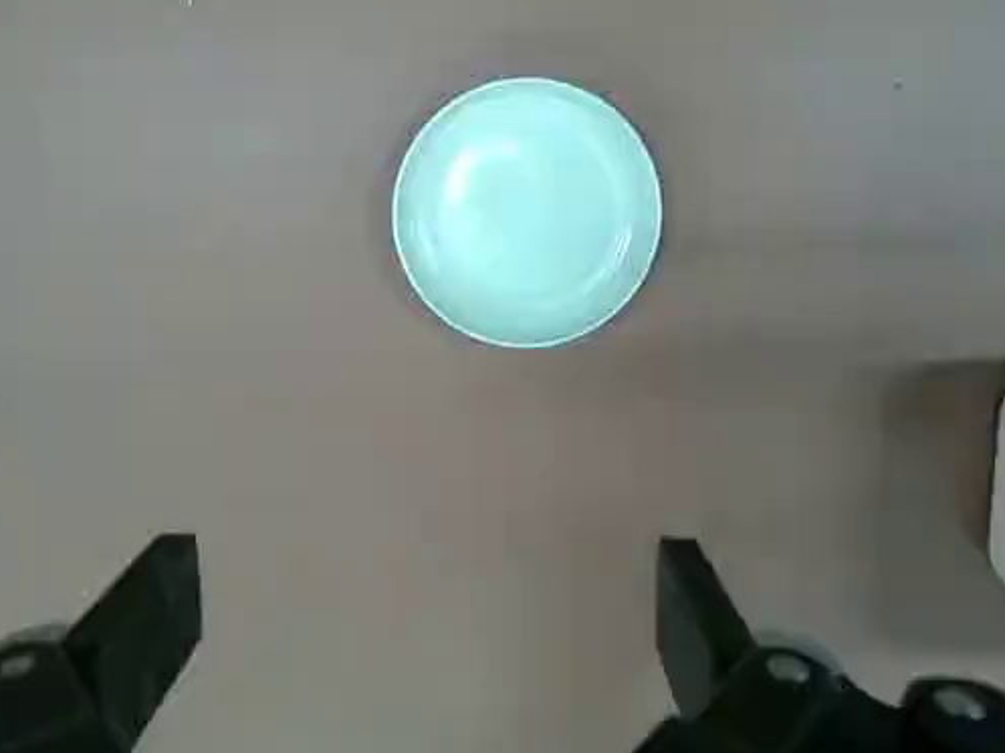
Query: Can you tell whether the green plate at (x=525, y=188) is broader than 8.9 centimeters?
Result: yes
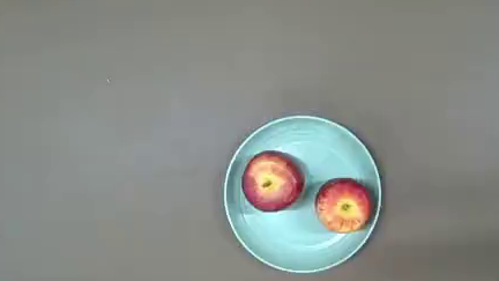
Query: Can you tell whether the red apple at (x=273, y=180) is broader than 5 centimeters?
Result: yes
